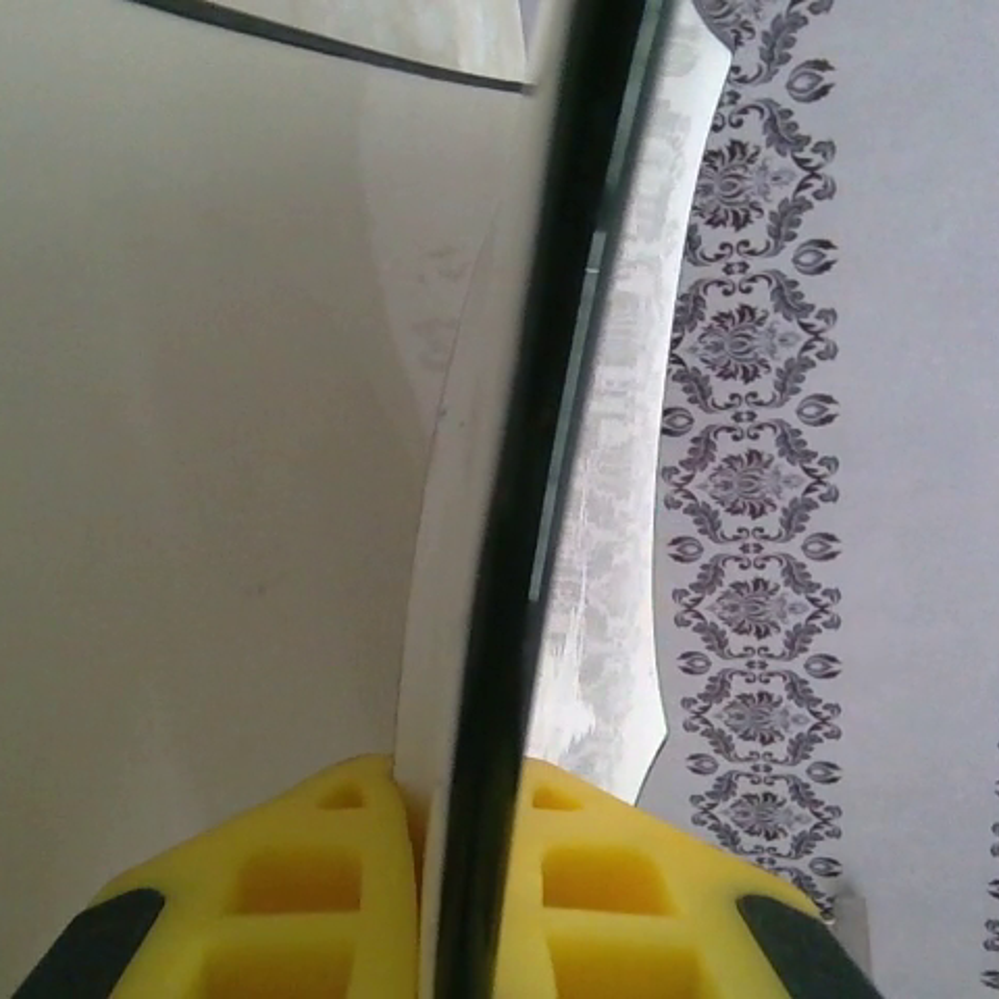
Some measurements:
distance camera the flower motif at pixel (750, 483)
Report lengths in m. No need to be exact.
Approximately 0.34 metres.
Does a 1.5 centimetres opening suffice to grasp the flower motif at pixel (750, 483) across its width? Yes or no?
No
